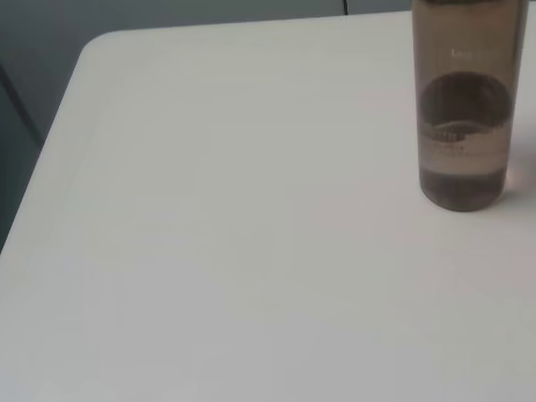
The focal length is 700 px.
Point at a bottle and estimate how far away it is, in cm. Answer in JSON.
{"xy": [469, 17], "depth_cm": 37.7}
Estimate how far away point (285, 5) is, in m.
0.768
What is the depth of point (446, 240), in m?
0.474
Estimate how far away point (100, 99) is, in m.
0.589
